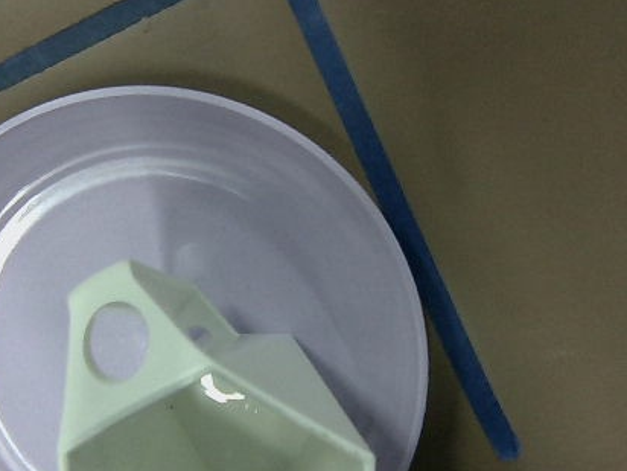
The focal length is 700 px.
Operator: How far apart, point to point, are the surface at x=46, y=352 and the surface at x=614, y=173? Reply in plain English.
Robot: The actual distance between the surface at x=46, y=352 and the surface at x=614, y=173 is close to 23.0cm.
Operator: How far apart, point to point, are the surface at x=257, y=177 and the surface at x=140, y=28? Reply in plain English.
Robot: The actual distance between the surface at x=257, y=177 and the surface at x=140, y=28 is close to 7.1cm.
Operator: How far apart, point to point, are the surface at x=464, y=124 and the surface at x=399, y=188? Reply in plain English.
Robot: The actual distance between the surface at x=464, y=124 and the surface at x=399, y=188 is close to 3.4cm.
